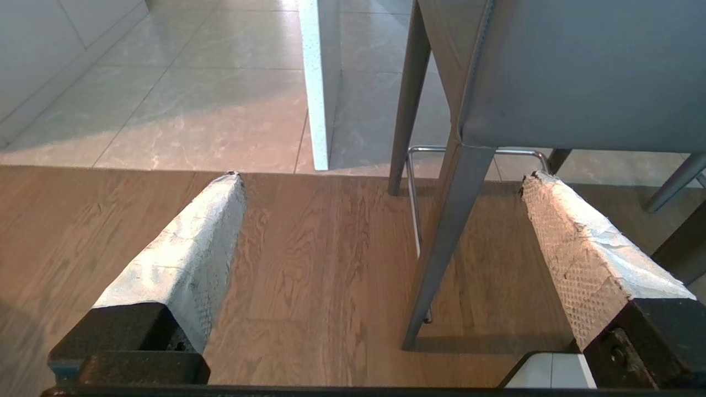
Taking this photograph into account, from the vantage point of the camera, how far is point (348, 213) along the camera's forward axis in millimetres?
932

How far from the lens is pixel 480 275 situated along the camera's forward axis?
2.686 ft

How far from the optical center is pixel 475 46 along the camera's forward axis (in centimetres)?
25.9

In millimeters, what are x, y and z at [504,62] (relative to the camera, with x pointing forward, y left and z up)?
(255, -108, 101)

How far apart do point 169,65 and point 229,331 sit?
45.75 inches

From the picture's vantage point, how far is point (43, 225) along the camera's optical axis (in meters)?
0.894

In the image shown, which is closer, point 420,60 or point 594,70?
point 594,70

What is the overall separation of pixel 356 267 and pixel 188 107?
0.845m

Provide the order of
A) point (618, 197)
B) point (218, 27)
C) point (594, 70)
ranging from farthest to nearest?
point (218, 27) → point (618, 197) → point (594, 70)

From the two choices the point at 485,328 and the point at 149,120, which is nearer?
the point at 485,328

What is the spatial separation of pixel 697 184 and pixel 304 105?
121.5 centimetres

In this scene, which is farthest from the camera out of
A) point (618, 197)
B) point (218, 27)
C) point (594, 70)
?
point (218, 27)

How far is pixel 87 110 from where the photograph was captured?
1212 mm

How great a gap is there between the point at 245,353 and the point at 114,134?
2.832 ft

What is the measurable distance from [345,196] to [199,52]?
1.019m

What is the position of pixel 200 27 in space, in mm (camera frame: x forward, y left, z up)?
(1650, 706, 816)

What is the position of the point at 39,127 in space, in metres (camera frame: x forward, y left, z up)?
(1.152, 1.014, 0.247)

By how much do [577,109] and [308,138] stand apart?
0.917m

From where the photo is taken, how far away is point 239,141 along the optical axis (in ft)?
3.645

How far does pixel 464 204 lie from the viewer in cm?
38.0

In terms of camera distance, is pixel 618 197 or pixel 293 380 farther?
pixel 618 197

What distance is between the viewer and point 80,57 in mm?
1357

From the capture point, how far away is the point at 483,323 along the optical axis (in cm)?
74.5
